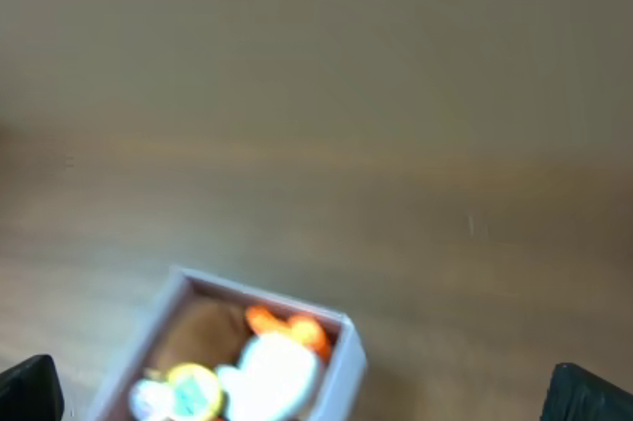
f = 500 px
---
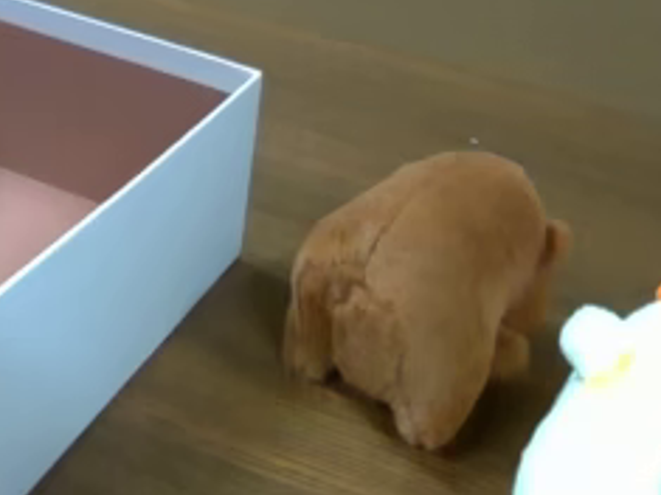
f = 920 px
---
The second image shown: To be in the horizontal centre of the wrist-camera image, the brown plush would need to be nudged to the left.
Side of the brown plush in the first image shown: left.
